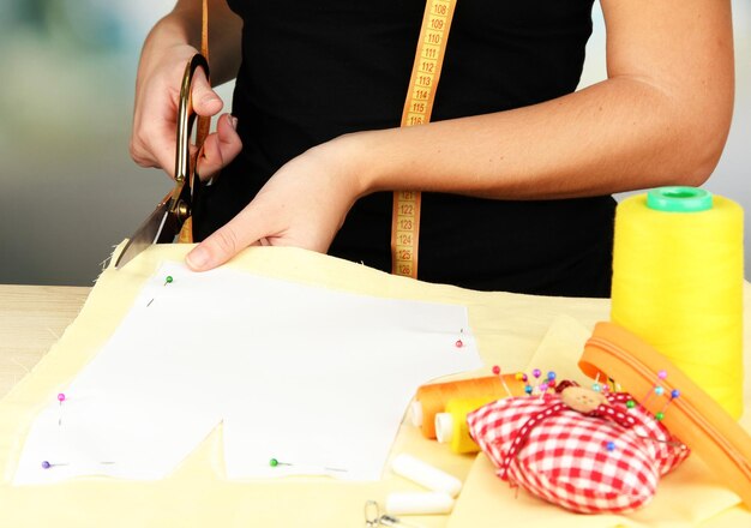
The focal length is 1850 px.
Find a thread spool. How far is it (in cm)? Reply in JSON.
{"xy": [683, 283], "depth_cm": 89.1}
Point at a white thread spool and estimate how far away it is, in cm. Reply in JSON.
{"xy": [426, 474], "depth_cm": 90.0}
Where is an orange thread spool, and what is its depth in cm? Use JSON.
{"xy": [461, 391], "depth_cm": 93.6}
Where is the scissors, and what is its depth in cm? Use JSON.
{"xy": [185, 175], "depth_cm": 118.3}
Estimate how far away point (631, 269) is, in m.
0.905
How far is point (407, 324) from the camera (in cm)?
106.7
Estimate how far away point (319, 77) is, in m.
1.252
